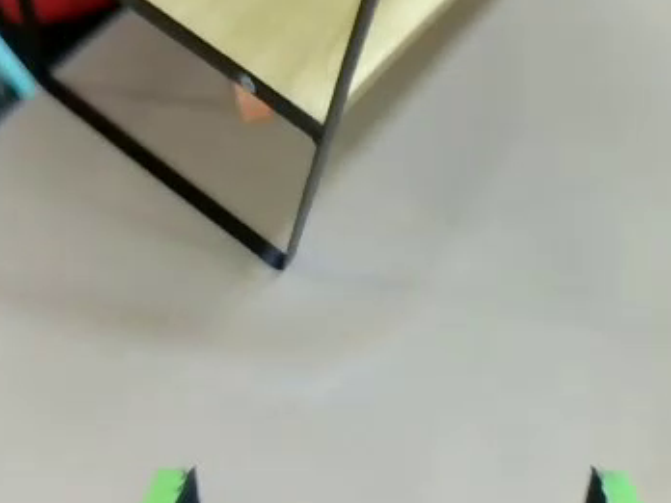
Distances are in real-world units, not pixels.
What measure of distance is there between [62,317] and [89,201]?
0.240 ft

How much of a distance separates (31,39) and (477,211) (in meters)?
0.302

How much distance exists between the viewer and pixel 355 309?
16.24 inches

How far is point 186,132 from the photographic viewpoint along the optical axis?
0.436 m

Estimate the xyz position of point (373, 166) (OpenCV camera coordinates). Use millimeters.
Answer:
(24, -55, 450)

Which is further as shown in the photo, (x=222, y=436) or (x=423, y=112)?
(x=423, y=112)

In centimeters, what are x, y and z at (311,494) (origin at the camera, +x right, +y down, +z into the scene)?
(-1.4, 13.2, 36.8)

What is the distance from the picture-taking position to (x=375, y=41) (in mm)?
286

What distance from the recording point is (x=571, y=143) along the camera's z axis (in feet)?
1.598

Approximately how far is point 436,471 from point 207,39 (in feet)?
0.862

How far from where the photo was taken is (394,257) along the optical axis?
42.9 centimetres

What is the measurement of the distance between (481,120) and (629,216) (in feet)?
0.420

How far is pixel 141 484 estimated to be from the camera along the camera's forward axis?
35.3 centimetres

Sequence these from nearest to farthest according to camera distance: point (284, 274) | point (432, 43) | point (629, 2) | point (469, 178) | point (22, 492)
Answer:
point (22, 492)
point (284, 274)
point (469, 178)
point (432, 43)
point (629, 2)

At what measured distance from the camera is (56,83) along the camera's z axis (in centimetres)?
42.8

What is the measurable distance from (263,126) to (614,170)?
0.836 feet

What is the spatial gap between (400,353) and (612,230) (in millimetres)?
183

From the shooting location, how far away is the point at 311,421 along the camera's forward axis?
383 mm

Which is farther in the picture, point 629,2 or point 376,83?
point 629,2

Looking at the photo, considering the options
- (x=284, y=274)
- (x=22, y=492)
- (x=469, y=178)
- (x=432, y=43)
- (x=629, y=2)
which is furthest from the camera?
(x=629, y=2)

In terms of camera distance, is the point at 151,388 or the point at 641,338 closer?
the point at 151,388

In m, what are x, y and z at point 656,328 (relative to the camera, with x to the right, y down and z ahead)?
(0.219, 0.052, 0.444)

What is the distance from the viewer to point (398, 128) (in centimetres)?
46.4
